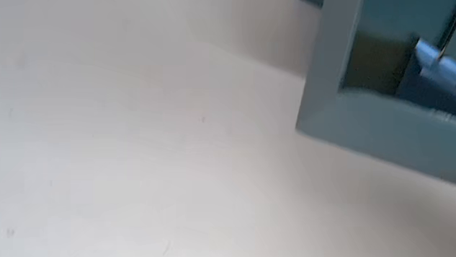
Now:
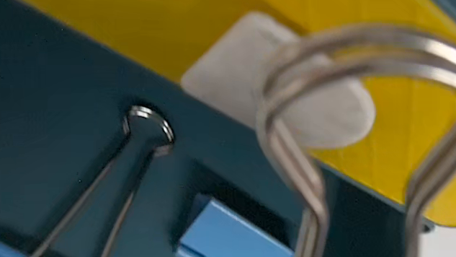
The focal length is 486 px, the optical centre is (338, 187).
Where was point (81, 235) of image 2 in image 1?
out of view
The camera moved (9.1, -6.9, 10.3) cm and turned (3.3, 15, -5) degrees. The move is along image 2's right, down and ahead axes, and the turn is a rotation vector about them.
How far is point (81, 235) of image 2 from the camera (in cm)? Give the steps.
In image 1: out of view, so can't triangulate
Depth by eye ≈ 17.2 cm
